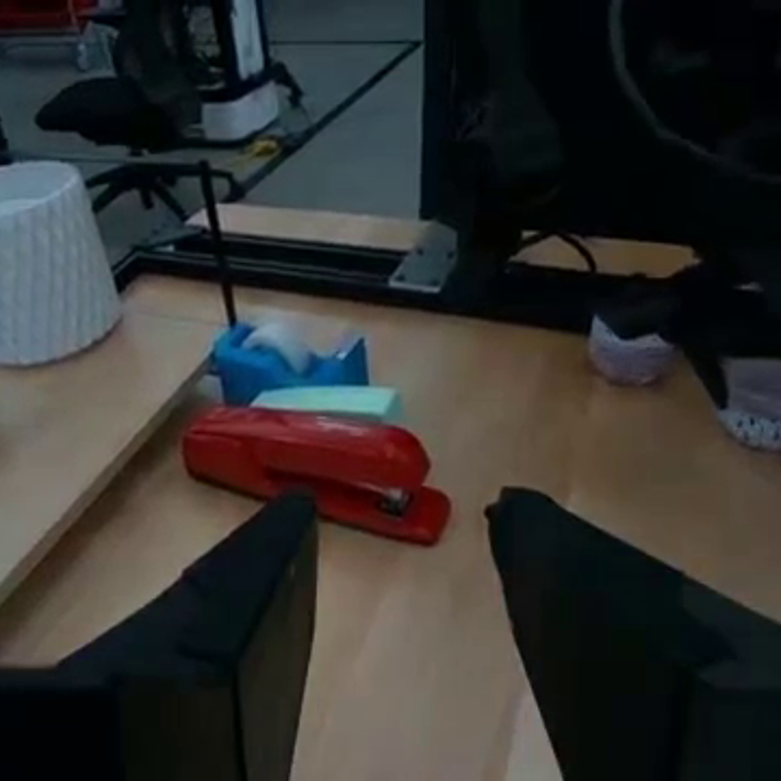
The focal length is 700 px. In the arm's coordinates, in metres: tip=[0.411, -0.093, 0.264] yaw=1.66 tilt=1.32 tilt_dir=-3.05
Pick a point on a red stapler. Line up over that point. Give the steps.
Red stapler: at (317, 469)
Going straight down, the gripper lands: below the picture
Gap right in the picture ≈ -0.028 m
Gap up in the picture ≈ 0.252 m
Picture right, in the arm's axes = (cos(yaw), sin(yaw)) = (cos(1.66), sin(1.66)) = (-0.089, 0.996)
Picture up, in the arm's axes = (-sin(yaw), cos(yaw)) = (-0.996, -0.089)
Move = gap right · picture right + gap up · picture up = -0.028 · (-0.089, 0.996) + 0.252 · (-0.996, -0.089) = (-0.248, -0.050) m
Goal = tip + move = (0.411, -0.093) + (-0.248, -0.050) = (0.163, -0.143) m
Distance to move = √((-0.248)² + (-0.050)²) = 0.253 m
Lined up already (within 0.02 m)? 0.253 ≥ 0.02, so no
